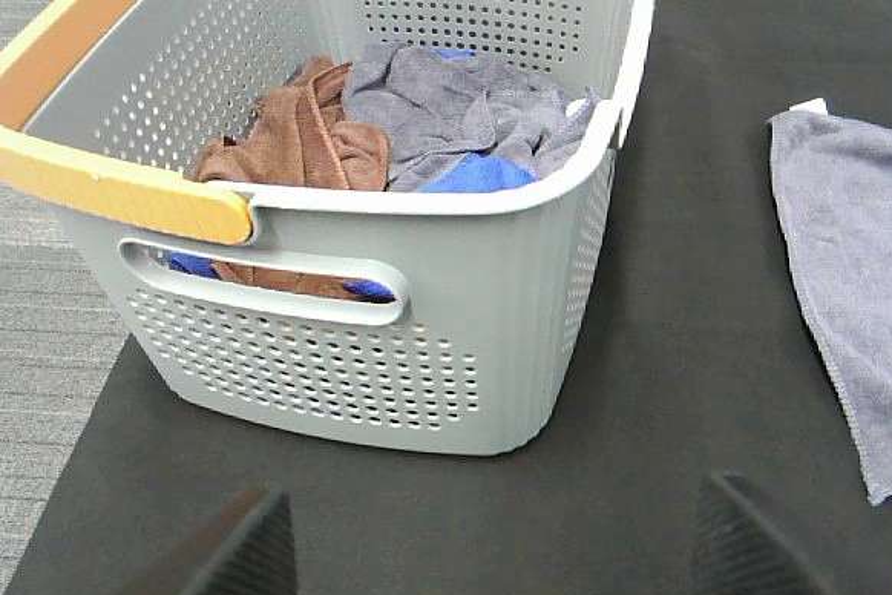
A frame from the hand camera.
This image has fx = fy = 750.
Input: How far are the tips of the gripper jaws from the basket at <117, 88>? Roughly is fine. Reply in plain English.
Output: Measured from the fingertips, the basket at <117, 88> is 37 cm away.
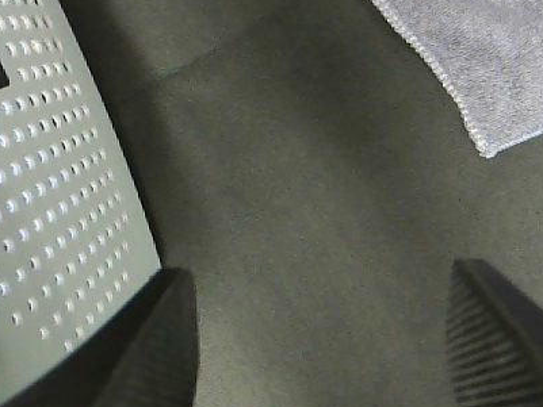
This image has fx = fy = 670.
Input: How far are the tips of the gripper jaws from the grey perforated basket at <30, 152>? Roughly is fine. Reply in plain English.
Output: Measured from the fingertips, the grey perforated basket at <30, 152> is 16 cm away.
